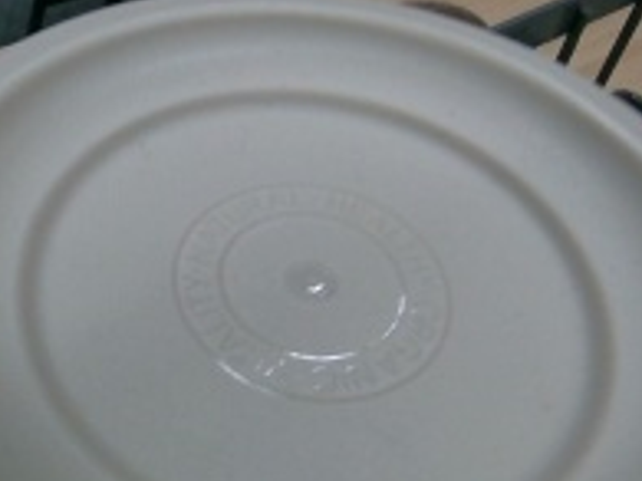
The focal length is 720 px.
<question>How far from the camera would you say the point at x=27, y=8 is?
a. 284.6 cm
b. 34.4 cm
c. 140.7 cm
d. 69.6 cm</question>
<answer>c.</answer>
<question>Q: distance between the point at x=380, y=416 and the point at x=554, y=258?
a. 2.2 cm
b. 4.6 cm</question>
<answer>a.</answer>
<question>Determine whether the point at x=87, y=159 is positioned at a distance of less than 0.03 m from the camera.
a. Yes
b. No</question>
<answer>b.</answer>
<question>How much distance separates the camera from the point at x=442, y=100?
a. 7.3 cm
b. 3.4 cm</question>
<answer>a.</answer>
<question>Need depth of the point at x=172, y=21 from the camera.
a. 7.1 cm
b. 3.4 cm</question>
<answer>a.</answer>
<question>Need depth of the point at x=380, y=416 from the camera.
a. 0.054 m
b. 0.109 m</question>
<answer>a.</answer>
